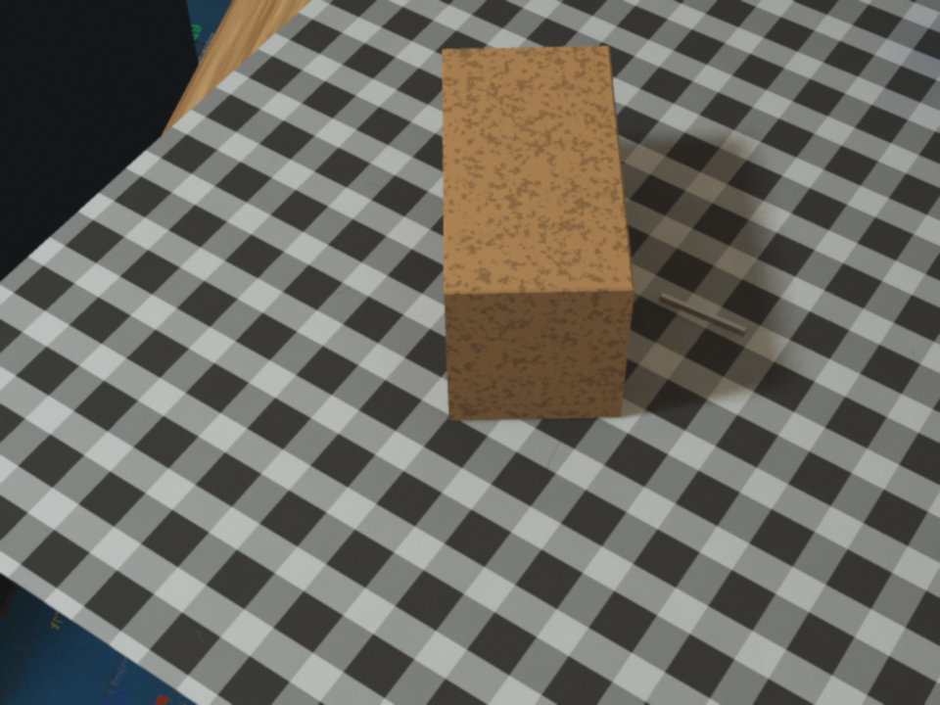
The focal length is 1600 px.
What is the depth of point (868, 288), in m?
0.628
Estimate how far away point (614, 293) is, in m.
0.533
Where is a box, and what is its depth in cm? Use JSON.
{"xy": [534, 235], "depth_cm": 54.6}
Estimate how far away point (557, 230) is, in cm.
54.8
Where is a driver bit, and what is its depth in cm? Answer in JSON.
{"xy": [702, 314], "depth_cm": 61.7}
